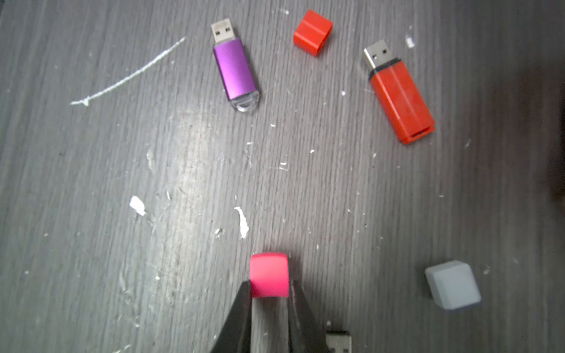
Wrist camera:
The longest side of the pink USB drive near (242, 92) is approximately 0.05 m.
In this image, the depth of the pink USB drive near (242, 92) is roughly 0.11 m.
